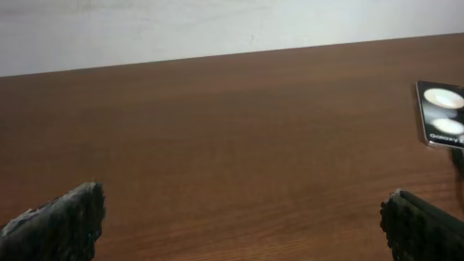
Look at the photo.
Q: The phone — how far ahead of the fingertips along the approach axis?
A: 29cm
Q: sideways move needed to align with the phone?
A: 28cm to the right
